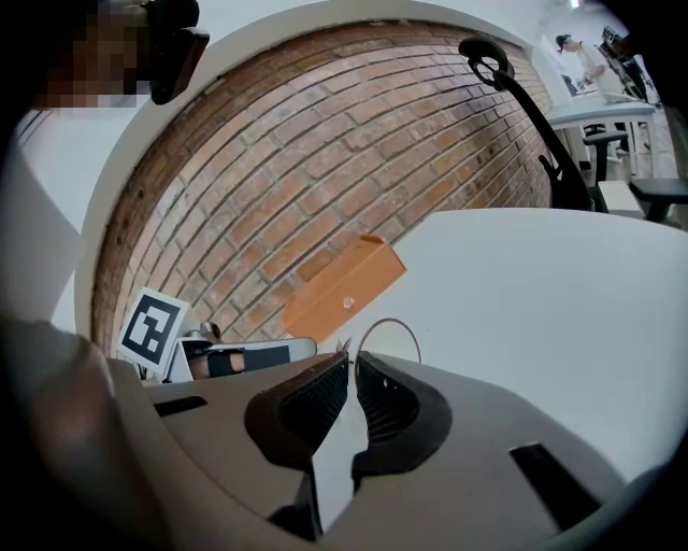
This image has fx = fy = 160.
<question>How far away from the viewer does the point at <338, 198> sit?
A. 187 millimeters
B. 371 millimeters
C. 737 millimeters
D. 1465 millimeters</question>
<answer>B</answer>
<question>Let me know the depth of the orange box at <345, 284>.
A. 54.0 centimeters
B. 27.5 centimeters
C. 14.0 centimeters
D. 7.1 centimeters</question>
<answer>B</answer>
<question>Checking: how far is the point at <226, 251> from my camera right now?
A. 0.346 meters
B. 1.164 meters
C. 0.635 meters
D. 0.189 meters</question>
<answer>A</answer>
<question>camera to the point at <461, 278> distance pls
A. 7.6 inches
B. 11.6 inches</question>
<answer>A</answer>
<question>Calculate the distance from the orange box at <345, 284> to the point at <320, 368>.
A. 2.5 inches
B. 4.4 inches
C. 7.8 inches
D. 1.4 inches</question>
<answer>C</answer>
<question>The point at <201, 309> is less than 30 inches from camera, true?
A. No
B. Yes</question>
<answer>B</answer>
